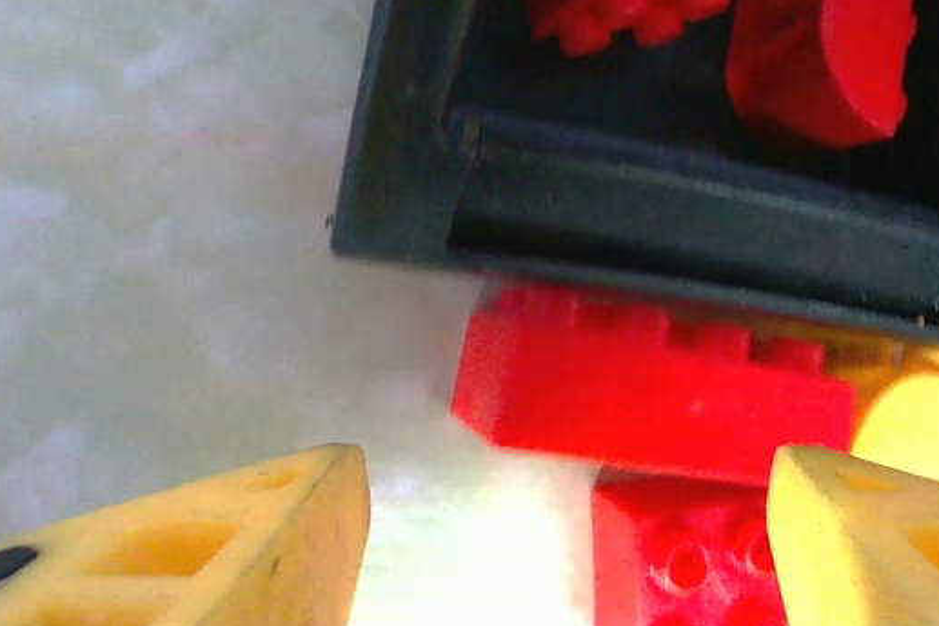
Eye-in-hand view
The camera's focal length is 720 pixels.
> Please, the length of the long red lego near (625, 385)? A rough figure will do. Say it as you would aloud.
seven centimetres
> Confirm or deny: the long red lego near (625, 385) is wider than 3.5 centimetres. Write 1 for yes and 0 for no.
0
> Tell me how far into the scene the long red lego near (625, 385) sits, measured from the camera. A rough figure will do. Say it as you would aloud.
eleven centimetres
